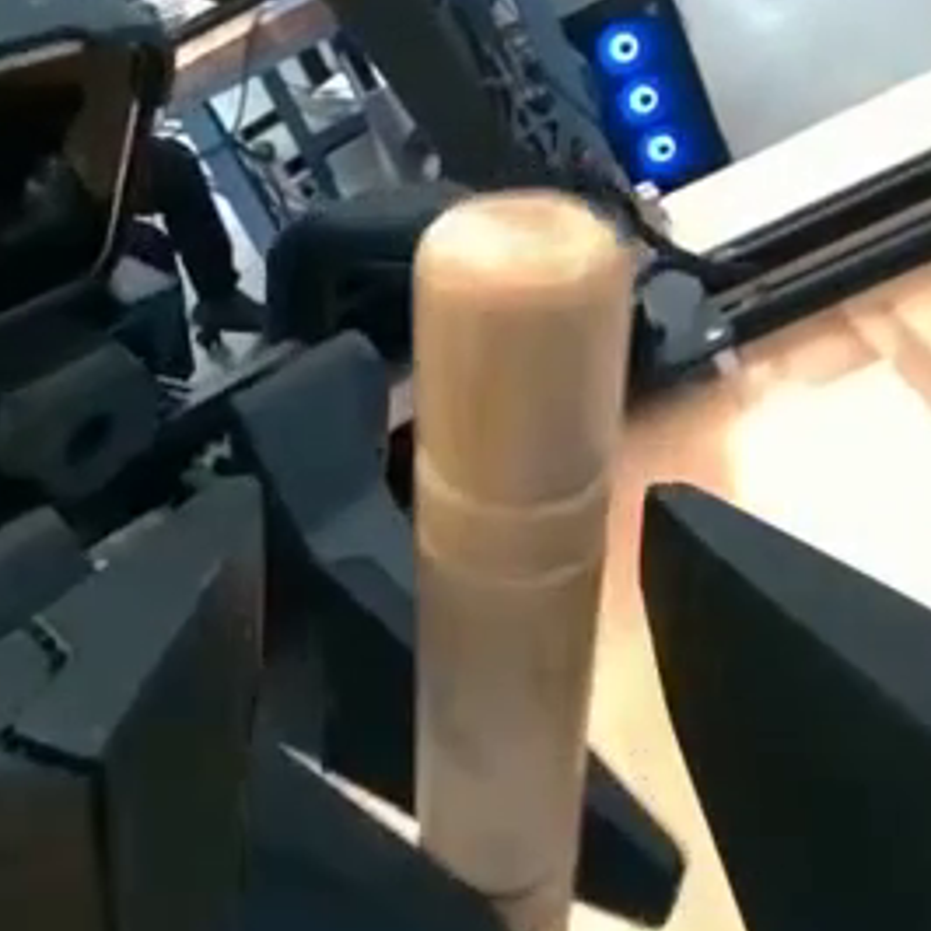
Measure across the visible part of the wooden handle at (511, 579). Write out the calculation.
Physical size ≈ 1.5 cm
Edge pixels: (421, 579), (600, 579)
Size in the image = 600 - 421 = 179 px
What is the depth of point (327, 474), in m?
0.151
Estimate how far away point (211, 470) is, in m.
0.160
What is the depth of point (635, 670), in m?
0.490
